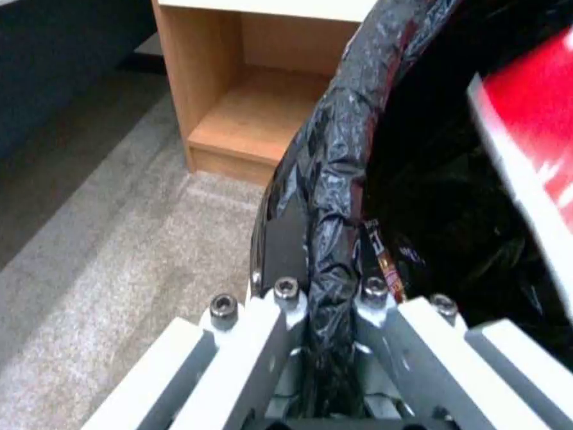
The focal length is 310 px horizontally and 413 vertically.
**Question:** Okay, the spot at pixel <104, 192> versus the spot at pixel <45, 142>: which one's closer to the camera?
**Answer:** The spot at pixel <104, 192>

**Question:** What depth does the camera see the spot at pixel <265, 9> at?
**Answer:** Roughly 0.464 m

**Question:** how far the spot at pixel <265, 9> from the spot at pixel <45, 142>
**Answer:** Roughly 0.692 m

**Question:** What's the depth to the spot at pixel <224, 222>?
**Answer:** Roughly 0.617 m

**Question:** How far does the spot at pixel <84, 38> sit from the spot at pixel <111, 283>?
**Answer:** Roughly 0.324 m

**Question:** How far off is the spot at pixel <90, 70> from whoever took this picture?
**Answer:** Roughly 0.555 m

